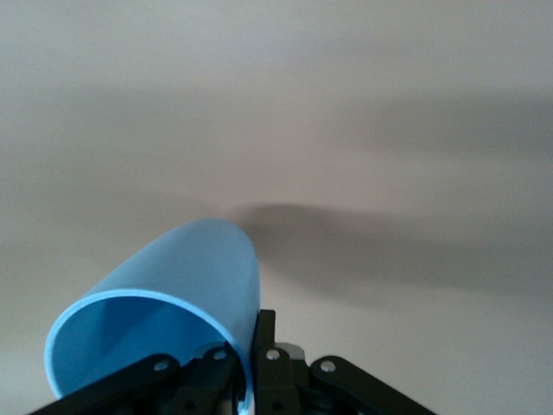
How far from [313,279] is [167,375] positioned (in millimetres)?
172

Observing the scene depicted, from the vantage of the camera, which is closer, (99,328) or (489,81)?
(99,328)

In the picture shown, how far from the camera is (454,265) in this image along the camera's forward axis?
0.761 feet

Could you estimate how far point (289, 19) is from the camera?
19.2 cm

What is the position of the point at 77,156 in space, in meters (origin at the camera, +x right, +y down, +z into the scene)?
(-0.164, -0.043, 0.270)

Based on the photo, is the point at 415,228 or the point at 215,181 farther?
the point at 215,181

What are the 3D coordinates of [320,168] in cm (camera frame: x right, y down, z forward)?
(2.8, -2.7, 22.5)

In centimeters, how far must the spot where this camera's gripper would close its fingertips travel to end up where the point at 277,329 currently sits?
14.3

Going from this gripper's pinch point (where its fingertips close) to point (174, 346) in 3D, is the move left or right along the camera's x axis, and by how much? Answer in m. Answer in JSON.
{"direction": "left", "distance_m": 0.044}

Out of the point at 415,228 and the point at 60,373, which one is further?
the point at 415,228

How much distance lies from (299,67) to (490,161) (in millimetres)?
127

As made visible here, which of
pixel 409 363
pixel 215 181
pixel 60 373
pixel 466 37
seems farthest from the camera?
pixel 409 363

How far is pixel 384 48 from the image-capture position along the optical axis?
18.7 centimetres

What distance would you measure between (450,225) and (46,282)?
15.26 inches

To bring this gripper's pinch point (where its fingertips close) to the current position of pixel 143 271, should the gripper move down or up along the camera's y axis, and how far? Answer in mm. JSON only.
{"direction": "up", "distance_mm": 37}

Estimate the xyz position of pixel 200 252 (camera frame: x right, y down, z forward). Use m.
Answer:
(-0.033, 0.019, 0.144)

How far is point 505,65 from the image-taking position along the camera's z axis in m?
0.177

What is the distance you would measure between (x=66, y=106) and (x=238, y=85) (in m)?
0.141

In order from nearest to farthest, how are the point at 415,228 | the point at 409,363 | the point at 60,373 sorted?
the point at 60,373
the point at 415,228
the point at 409,363

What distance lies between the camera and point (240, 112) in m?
0.223

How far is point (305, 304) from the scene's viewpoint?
0.278 m

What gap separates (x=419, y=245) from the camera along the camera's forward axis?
0.760ft

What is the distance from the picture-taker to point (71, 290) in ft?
1.131

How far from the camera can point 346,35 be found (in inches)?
7.43

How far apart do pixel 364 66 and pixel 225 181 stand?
122mm

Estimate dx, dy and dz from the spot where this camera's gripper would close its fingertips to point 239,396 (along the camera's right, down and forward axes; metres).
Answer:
(-0.004, 0.011, -0.039)

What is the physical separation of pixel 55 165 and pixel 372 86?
0.855ft
